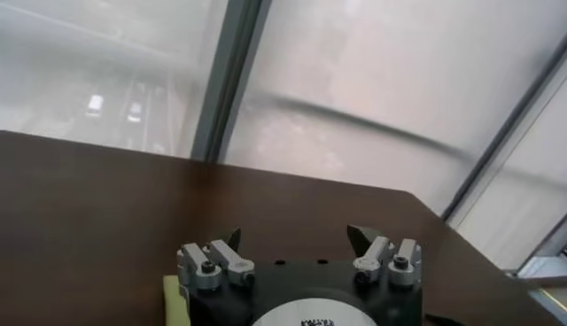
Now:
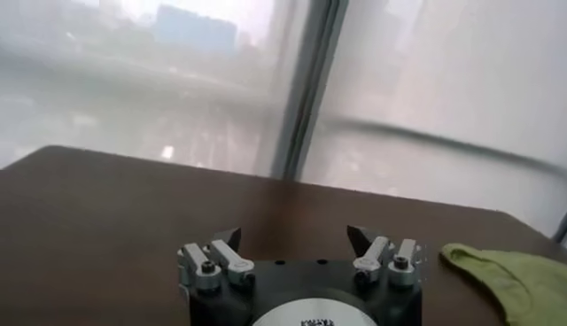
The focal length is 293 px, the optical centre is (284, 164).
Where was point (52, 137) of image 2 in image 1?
out of view
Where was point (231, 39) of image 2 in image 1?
out of view
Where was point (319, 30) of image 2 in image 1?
out of view
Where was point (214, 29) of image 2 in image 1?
out of view
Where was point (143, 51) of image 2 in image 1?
out of view
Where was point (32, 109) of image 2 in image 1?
out of view
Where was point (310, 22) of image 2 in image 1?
out of view
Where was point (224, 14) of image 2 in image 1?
out of view
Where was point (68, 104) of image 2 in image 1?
out of view
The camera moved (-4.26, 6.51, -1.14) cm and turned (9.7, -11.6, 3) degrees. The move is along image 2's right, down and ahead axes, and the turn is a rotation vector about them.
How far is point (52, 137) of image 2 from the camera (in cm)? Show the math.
Match in image 1: out of view, so can't triangulate
Depth ≈ 63.6 cm
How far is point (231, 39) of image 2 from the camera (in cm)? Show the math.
Match in image 1: out of view, so can't triangulate
Depth ≈ 63.7 cm
